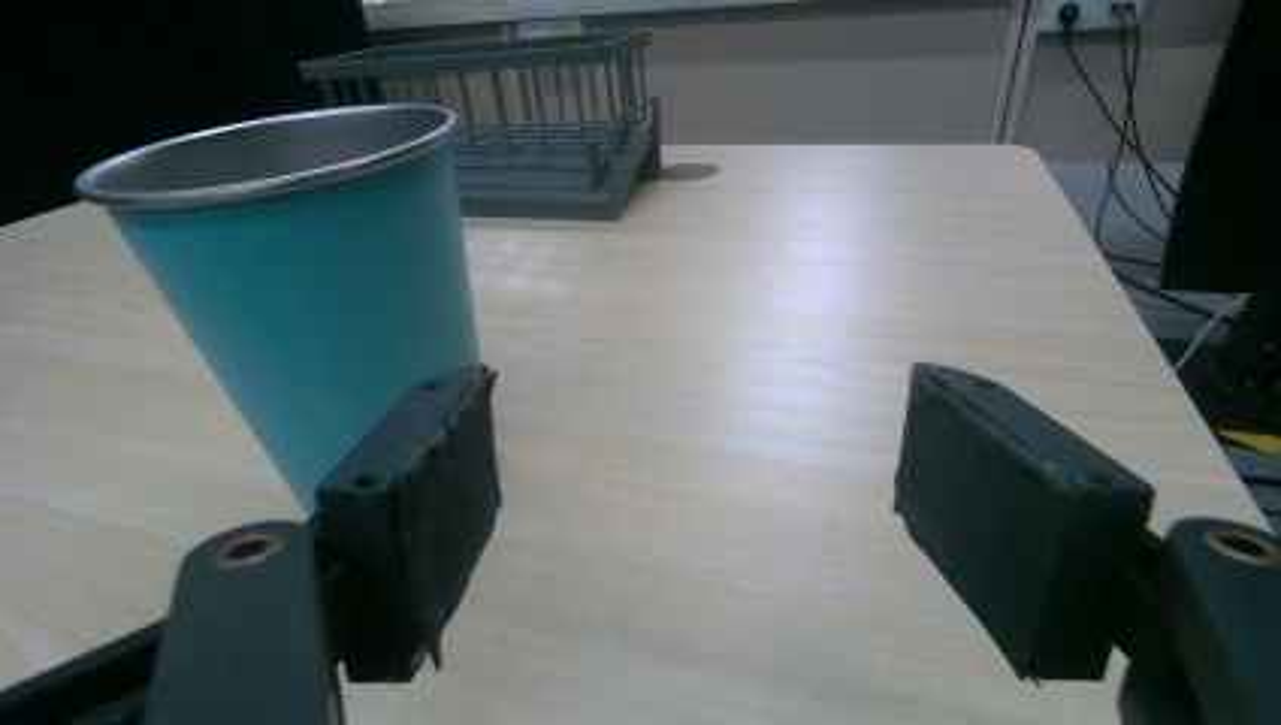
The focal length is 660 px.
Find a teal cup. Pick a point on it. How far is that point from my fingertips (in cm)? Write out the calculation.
Where the fingertips would meet: at (691, 400), depth ≈ 11.2 cm
Teal cup: at (285, 215), depth ≈ 13.5 cm
Ahead = object depth − fingertip depth = 13.5 − 11.2 = 2.3 cm
Right of the fingertips ≈ -8.2 cm
Down from the fingertips ≈ -3.7 cm
Total distance = √(ahead² + right² + down²) = √(2.3² + (-8.2)² + (-3.7)²) = 9.3 cm
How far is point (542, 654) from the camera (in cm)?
17.6
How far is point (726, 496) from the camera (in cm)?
22.1
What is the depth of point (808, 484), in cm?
22.2
